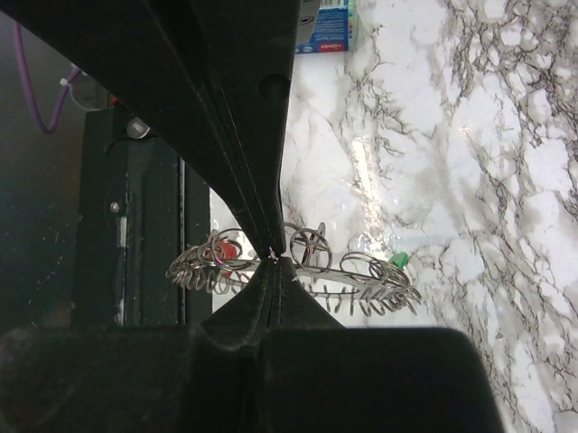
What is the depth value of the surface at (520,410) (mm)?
307 millimeters
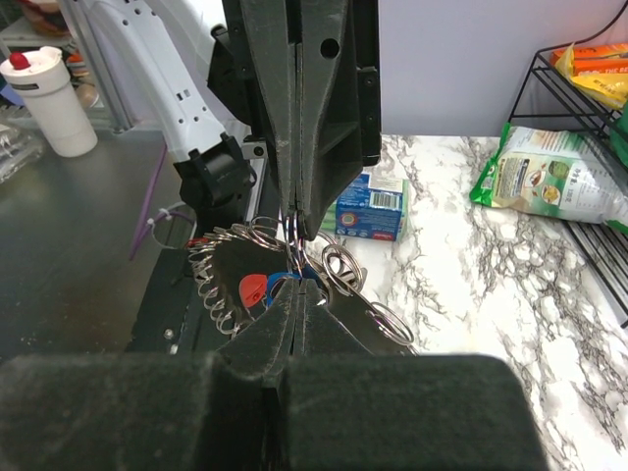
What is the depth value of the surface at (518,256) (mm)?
550 millimeters
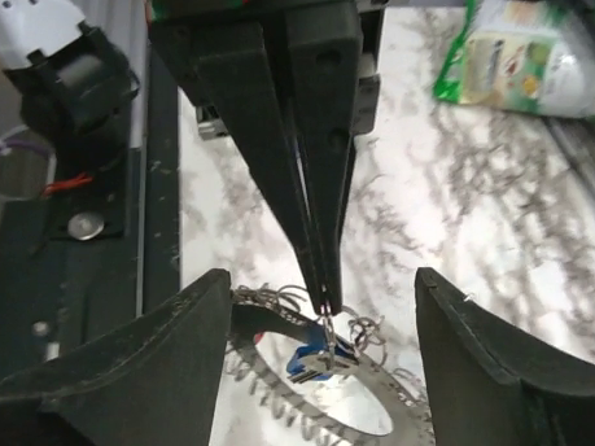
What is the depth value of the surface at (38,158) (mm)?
542 millimeters
